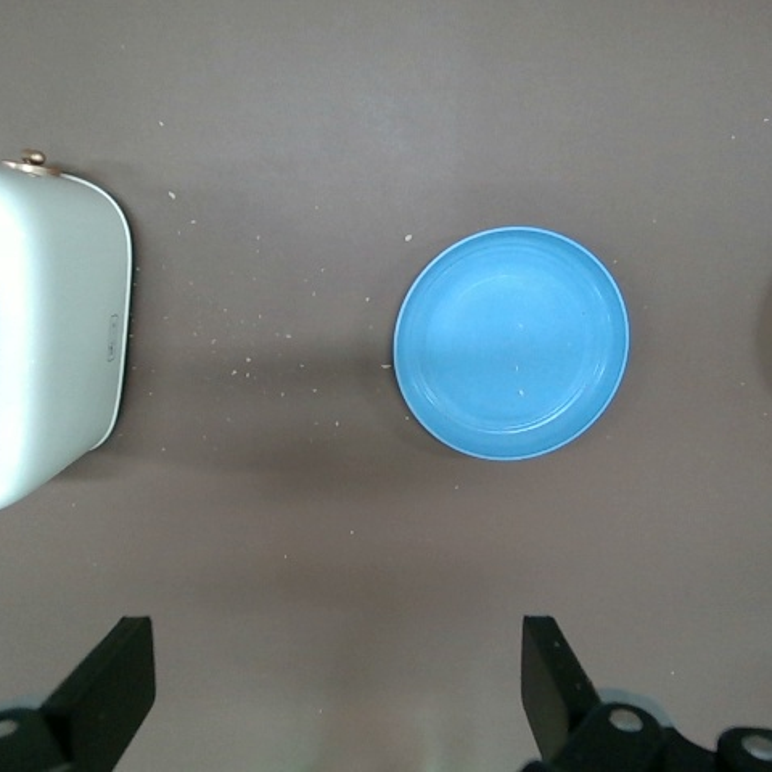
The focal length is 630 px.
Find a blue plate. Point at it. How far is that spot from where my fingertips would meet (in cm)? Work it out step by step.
Where the fingertips would meet: at (340, 628), depth ≈ 16.4 cm
Blue plate: at (512, 343), depth ≈ 54.0 cm
Forward = object depth - fingertip depth = 54.0 - 16.4 = 37.6 cm
Right of the fingertips ≈ 12.5 cm
Down from the fingertips ≈ -10.5 cm
Total distance = √(forward² + right² + down²) = √(37.6² + 12.5² + (-10.5)²) = 41.0 cm
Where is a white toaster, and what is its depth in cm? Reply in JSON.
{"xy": [52, 324], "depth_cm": 39.3}
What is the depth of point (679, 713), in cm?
64.5
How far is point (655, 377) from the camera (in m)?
0.556
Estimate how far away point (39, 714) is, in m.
0.108
